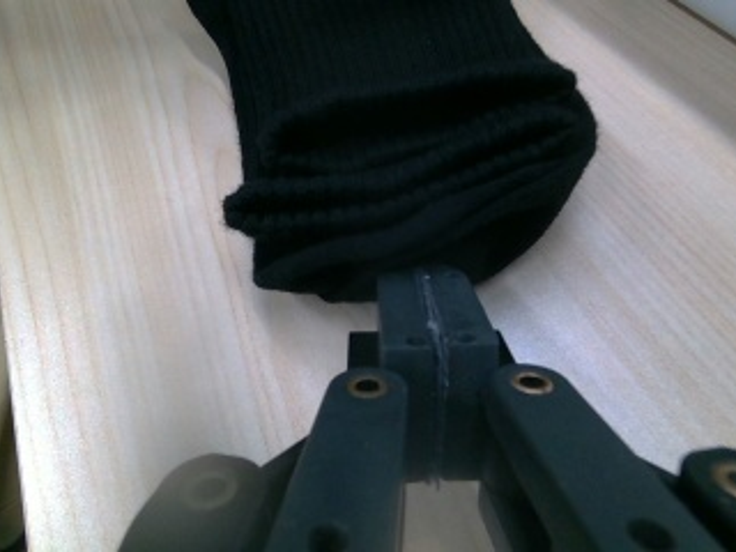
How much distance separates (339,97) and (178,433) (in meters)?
0.080

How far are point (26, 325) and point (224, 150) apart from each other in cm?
7.2

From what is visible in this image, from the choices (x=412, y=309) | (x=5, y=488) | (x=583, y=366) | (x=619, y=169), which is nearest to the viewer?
(x=412, y=309)

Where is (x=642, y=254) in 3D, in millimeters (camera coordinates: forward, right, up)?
(116, 64, 5)

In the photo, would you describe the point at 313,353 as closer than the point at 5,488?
Yes

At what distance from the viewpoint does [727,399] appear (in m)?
0.098

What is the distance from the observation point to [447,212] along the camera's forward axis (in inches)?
3.60

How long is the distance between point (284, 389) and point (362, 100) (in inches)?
2.53

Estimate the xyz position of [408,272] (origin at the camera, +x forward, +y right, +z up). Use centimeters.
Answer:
(9.4, 0.8, 0.1)

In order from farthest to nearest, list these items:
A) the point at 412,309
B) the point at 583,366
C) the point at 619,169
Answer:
1. the point at 619,169
2. the point at 583,366
3. the point at 412,309

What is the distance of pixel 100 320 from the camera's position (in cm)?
12.9

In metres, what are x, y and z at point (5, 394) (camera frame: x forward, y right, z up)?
(0.245, -0.177, -0.058)

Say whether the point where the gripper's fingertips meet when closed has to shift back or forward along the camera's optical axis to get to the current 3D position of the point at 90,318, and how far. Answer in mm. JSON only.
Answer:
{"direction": "forward", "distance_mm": 18}

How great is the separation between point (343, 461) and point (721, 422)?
0.084 meters

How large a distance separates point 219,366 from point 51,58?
0.497ft

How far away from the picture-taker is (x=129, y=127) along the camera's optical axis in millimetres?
163

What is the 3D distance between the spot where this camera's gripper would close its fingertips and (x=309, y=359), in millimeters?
27

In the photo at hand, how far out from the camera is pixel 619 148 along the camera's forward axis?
0.429 ft

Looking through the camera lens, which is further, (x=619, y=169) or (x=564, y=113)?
(x=619, y=169)

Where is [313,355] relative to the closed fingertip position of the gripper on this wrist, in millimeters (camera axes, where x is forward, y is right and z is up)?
(4, -23, -12)

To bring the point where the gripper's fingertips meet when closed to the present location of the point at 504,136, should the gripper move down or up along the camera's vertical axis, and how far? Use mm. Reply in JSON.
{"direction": "up", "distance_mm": 32}

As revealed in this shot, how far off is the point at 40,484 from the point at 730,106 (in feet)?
0.636

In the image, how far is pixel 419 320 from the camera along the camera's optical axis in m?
0.079

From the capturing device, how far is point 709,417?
97 mm

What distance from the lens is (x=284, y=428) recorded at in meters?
0.109

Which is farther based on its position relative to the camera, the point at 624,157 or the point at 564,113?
the point at 624,157

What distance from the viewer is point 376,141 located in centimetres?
10.3
